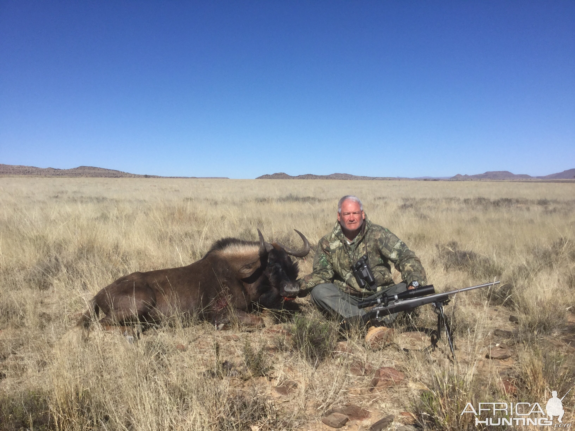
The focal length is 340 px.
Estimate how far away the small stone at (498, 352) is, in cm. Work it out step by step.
Edges: (488, 352), (512, 354)
Real span ≈ 26.7 cm
Apparent span = √((512 - 488)² + (354 - 352)²) = 24 px
Distance from the camera = focal length × real span / apparent span = 340 × 26.7 / 24 = 378.2 cm
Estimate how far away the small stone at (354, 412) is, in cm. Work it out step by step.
Edges: (333, 411), (370, 414)
Real span ≈ 32.1 cm
Apparent span = √((370 - 333)² + (414 - 411)²) = 37 px
Distance from the camera = focal length × real span / apparent span = 340 × 32.1 / 37 = 295.0 cm
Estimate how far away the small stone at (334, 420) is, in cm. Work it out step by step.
Edges: (322, 418), (345, 423)
Real span ≈ 20.0 cm
Apparent span = √((345 - 322)² + (423 - 418)²) = 24 px
Distance from the camera = focal length × real span / apparent span = 340 × 20.0 / 24 = 283.3 cm
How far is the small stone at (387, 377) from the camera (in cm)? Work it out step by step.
Edges: (371, 383), (403, 373)
Real span ≈ 33.7 cm
Apparent span = √((403 - 371)² + (383 - 373)²) = 34 px
Distance from the camera = focal length × real span / apparent span = 340 × 33.7 / 34 = 337.0 cm
